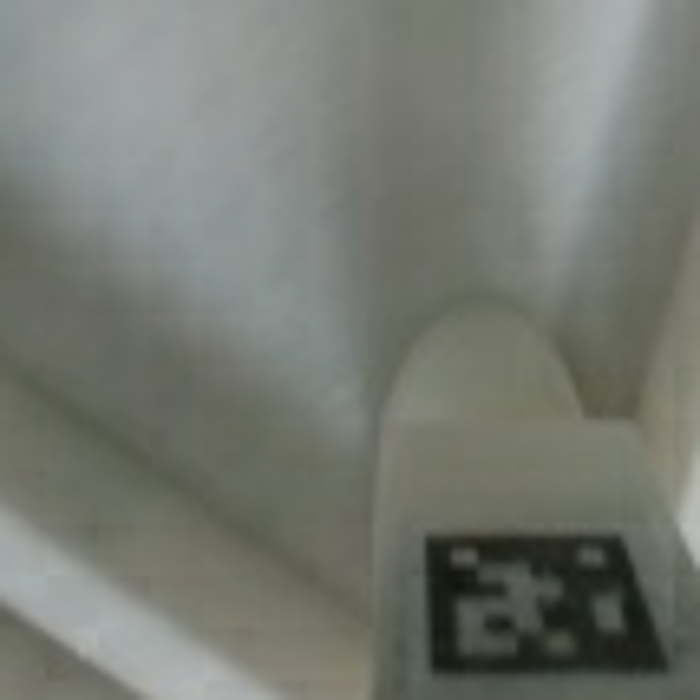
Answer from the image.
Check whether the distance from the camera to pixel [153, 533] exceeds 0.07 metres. Yes
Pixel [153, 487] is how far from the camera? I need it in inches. Close to 6.1 inches.
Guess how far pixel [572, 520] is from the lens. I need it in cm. Its depth is about 10.7 centimetres.
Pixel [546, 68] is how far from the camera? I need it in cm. The camera is 14.6 centimetres from pixel [546, 68].
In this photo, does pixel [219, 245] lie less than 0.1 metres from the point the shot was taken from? No
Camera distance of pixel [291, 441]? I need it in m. Maybe 0.155 metres.
